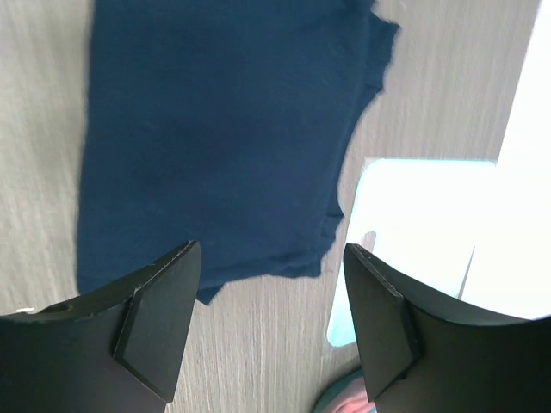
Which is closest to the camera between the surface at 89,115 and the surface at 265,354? the surface at 89,115
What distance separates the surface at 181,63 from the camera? 21.5 centimetres
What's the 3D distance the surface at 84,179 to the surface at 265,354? 27.0 centimetres
